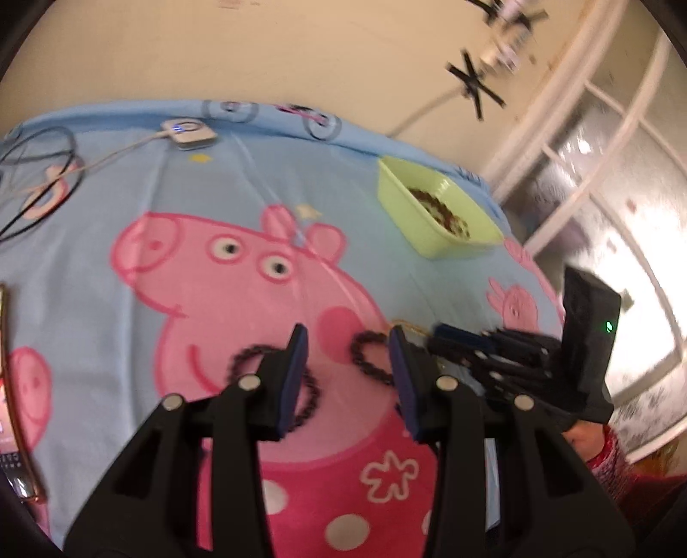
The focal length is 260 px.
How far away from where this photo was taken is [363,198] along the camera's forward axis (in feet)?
1.140

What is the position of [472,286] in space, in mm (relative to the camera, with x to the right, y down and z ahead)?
(166, 19, 324)

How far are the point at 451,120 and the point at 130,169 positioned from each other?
2.037ft

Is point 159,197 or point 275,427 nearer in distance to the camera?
point 275,427

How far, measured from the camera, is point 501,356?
8.37 inches

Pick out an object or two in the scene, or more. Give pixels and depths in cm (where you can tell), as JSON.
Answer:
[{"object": "window", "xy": [601, 150]}, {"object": "brown bracelet", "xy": [369, 356]}, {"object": "white charger puck", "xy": [189, 131], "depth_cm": 27.8}]

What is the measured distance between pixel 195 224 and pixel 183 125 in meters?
0.206

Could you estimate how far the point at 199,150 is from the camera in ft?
0.900

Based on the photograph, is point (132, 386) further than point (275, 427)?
Yes

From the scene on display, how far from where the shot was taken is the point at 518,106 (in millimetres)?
514

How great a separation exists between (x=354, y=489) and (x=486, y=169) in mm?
834

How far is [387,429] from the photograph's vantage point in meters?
0.163

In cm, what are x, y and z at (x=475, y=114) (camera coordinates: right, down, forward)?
(31.5, -38.7, 51.3)

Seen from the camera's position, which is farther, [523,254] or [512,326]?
[523,254]

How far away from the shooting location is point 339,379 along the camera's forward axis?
175 millimetres

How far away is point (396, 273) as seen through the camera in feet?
0.899

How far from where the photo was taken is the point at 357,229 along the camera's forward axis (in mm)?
296

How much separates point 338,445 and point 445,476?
0.399 feet
